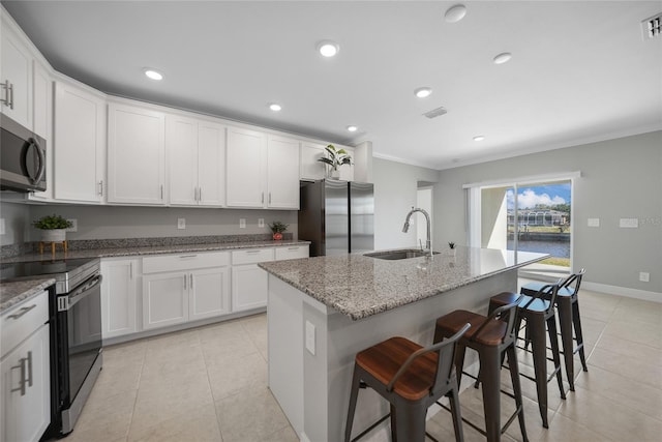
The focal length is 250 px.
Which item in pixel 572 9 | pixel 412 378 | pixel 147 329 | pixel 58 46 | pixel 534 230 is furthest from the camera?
pixel 534 230

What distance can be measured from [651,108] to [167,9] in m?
5.22

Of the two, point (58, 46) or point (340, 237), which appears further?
point (340, 237)

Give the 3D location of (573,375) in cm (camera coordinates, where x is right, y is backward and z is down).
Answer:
(184, -190, 117)

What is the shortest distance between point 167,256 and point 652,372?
4.43 metres

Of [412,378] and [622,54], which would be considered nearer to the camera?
[412,378]

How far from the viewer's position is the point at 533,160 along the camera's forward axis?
190 inches

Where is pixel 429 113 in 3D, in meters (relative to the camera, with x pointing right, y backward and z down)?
(1.27, -3.21, -1.38)

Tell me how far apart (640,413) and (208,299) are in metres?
3.62

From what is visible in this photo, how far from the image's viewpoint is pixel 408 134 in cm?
399

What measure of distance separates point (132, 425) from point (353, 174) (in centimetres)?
378

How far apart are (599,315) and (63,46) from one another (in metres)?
6.23

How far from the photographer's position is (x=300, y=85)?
8.39 feet

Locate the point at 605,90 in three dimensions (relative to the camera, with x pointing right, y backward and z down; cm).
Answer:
(291, -265, -138)

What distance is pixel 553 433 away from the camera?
1462 mm

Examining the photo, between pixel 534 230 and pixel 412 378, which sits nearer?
pixel 412 378

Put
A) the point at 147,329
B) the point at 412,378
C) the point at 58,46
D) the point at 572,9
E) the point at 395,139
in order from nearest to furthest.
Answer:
the point at 412,378 < the point at 572,9 < the point at 58,46 < the point at 147,329 < the point at 395,139

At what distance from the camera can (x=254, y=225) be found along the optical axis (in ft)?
12.2

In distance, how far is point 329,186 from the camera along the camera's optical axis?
136 inches

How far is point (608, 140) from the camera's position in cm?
403

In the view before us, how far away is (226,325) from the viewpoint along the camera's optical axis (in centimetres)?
295

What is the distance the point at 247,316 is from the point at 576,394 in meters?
3.16

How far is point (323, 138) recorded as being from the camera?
4.18m
